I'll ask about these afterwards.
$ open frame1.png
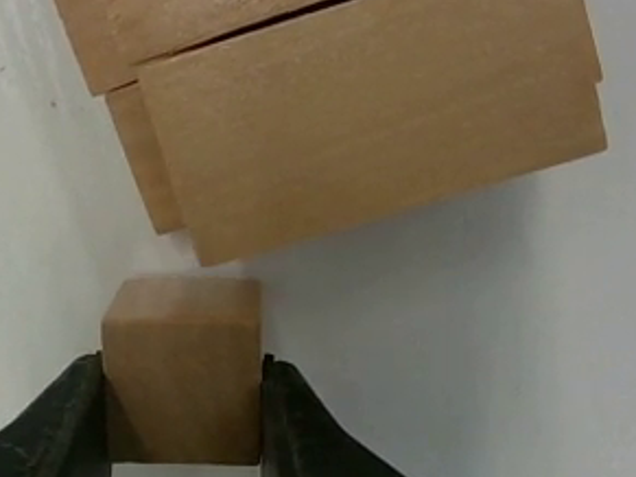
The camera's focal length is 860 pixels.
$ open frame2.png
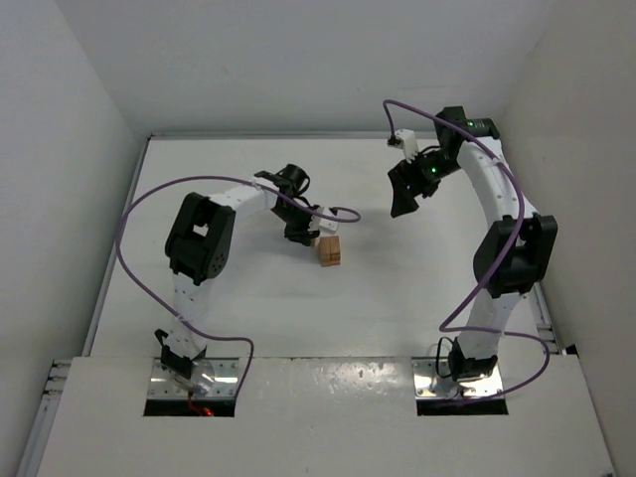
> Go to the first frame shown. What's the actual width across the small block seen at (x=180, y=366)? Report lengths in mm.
25 millimeters
